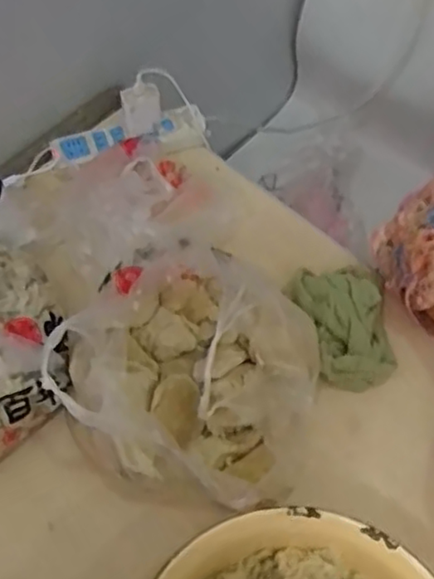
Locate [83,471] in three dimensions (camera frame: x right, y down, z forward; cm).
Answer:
(-13.9, 19.0, 65.3)

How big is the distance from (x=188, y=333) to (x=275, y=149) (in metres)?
0.554

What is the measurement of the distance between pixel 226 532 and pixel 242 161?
30.74 inches

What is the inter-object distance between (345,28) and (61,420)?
847 mm

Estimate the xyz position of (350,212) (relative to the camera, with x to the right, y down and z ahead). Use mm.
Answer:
(238, -136, 1182)

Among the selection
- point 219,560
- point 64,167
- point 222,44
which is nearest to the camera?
point 219,560

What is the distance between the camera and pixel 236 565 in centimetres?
54.8

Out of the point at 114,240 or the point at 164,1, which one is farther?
the point at 164,1

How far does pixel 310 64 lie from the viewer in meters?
1.243

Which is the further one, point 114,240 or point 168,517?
point 114,240

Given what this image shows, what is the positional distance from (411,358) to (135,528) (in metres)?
0.346

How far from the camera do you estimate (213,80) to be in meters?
1.623

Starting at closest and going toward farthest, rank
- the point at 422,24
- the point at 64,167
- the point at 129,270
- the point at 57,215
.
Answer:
the point at 129,270 < the point at 57,215 < the point at 64,167 < the point at 422,24

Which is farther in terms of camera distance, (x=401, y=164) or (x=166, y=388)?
(x=401, y=164)

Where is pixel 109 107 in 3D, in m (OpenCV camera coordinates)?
(-0.147, -0.248, 0.898)

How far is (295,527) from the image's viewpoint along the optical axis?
53.9 centimetres

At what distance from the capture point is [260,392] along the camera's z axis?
59.5cm

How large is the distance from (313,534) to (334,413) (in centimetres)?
16.6

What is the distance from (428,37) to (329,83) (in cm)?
21.0

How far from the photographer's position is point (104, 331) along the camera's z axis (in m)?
0.598

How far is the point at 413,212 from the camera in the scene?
70.9cm

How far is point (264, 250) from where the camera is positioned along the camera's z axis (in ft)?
2.522

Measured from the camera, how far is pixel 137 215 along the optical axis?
678 millimetres
